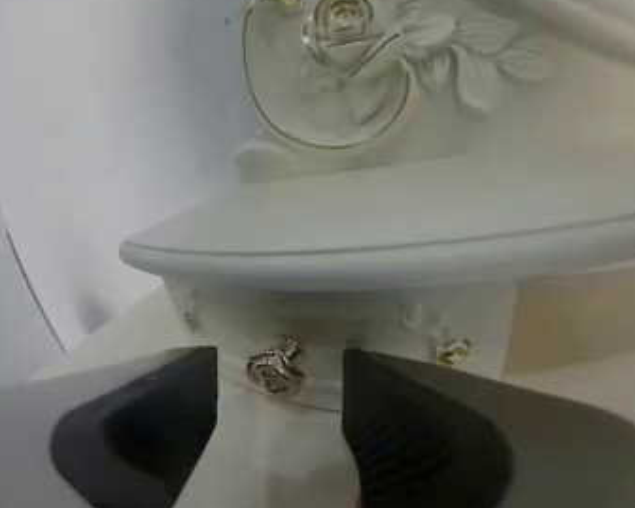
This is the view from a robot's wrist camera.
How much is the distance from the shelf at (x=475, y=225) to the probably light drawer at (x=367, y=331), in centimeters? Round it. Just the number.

5

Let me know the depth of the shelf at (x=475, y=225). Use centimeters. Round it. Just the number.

7

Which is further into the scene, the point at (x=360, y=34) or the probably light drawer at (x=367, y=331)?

point at (x=360, y=34)

